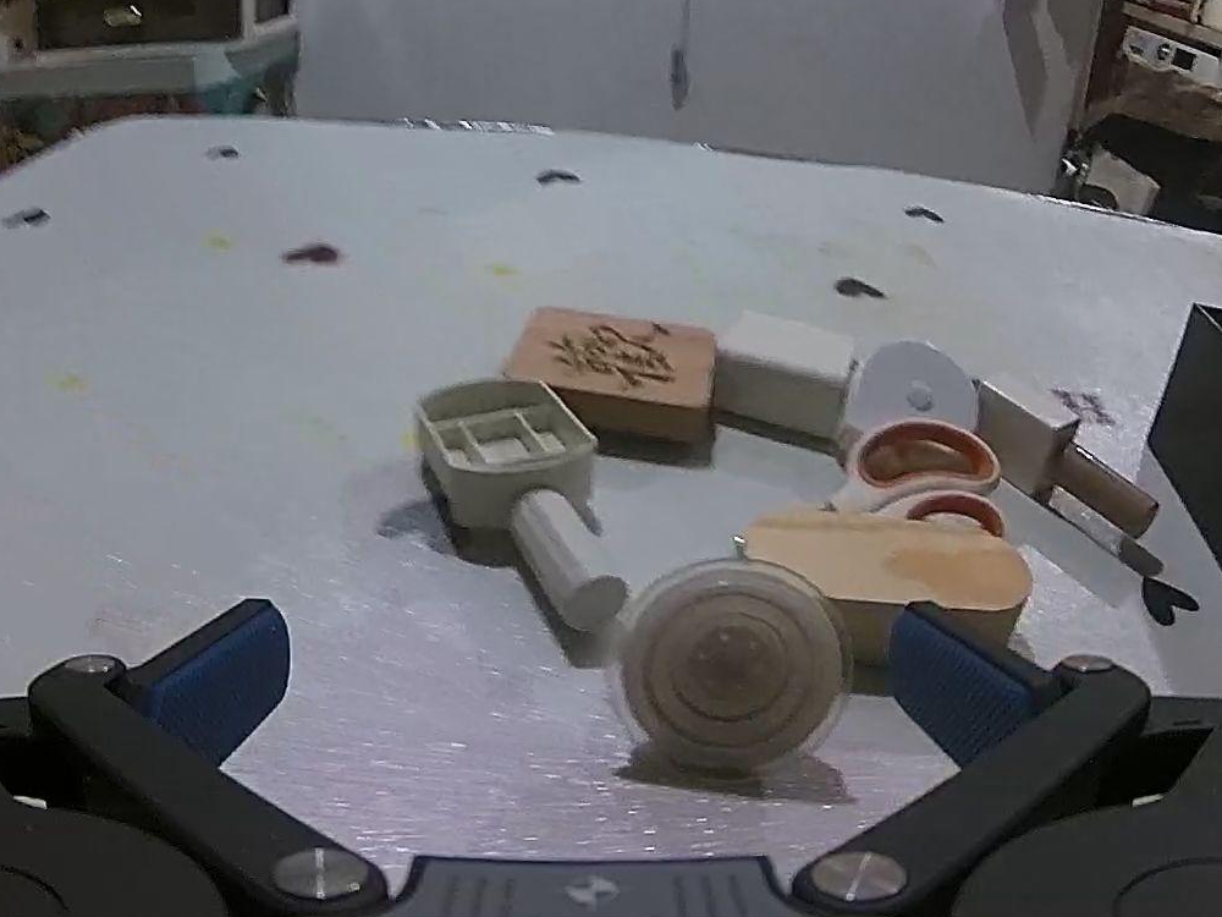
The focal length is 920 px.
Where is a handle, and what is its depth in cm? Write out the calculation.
Pixel: (567, 560)
Edges: (536, 577), (598, 540)
Apparent span = sqrt((598 - 536)**2 + (577 - 540)**2) = 72 px
Actual span ~ 2.0 cm
Distance = focal length * actual span / apparent span = 920 * 2.0 / 72 = 25.6 cm
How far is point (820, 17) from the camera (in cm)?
112.4
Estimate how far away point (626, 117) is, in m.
1.22
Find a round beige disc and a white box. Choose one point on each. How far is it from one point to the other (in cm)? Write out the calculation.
Round beige disc: at (728, 662), depth ~ 19.8 cm
White box: at (781, 372), depth ~ 33.1 cm
Difference in the image plane ~ 7.9 cm
Depth difference = 33.1 - 19.8 = 13.3 cm
Total distance = sqrt(difference in the image plane**2 + depth difference**2) = sqrt(7.9**2 + 13.3**2) = 15.5 cm
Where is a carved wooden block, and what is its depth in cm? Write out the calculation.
Pixel: (615, 372)
Edges: (502, 365), (713, 394)
Apparent span = sqrt((713 - 502)**2 + (394 - 365)**2) = 213 px
Actual span ~ 7.6 cm
Distance = focal length * actual span / apparent span = 920 * 7.6 / 213 = 32.8 cm
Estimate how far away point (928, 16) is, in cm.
110.1
